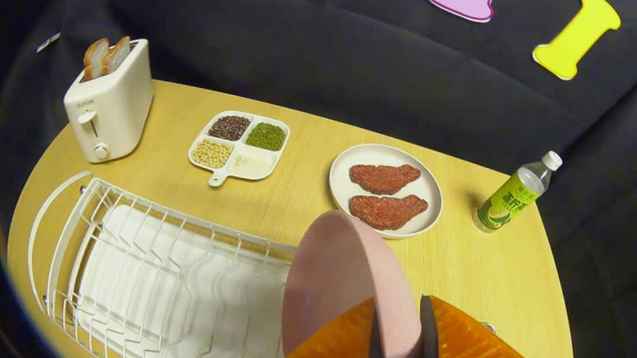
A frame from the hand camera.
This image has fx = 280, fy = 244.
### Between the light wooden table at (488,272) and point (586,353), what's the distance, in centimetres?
76.7 cm

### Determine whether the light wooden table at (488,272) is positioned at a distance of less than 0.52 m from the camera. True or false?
True

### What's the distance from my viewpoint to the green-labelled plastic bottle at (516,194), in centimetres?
36.7 cm

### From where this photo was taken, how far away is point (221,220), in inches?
15.1 in

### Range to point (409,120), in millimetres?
661 mm

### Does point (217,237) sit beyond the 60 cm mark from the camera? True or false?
False

